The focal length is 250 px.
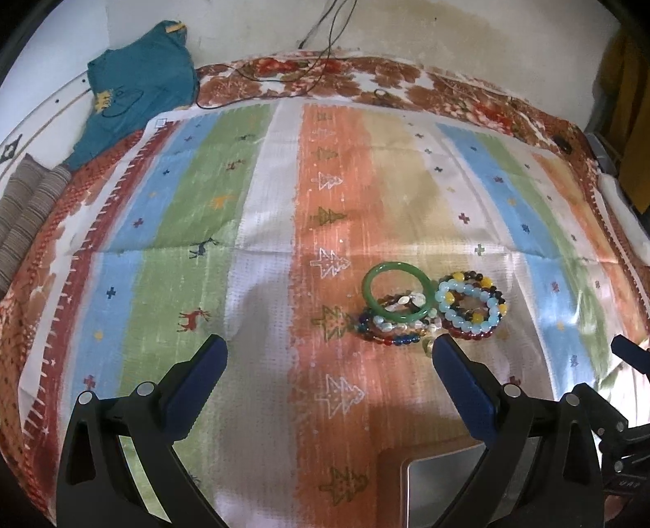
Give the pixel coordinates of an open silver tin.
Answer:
(445,485)

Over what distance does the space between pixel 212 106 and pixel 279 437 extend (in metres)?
0.670

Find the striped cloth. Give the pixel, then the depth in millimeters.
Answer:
(264, 243), 274 millimeters

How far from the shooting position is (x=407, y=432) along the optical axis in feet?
0.580

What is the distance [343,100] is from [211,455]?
67.8 centimetres

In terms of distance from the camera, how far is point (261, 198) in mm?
311

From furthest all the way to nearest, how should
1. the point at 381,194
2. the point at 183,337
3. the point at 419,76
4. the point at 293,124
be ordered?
1. the point at 419,76
2. the point at 293,124
3. the point at 381,194
4. the point at 183,337

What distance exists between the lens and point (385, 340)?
225 millimetres

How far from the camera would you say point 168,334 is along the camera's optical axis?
20.8 centimetres

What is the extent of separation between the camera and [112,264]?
0.247 metres

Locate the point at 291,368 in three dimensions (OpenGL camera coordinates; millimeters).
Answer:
(-29, -90, -201)

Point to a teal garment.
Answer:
[137, 91]

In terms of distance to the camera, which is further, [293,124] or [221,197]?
[293,124]

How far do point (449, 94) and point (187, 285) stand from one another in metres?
0.833

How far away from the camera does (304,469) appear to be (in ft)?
0.493

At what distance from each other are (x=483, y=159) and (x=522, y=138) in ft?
1.195

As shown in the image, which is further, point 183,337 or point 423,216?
point 423,216

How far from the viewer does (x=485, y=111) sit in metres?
0.567

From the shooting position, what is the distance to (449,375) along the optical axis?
0.088 metres

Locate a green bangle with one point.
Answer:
[396,294]

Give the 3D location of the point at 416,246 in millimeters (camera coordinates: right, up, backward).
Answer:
(108, 20, -283)

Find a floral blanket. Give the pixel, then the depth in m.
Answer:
[408, 87], 0.576 m
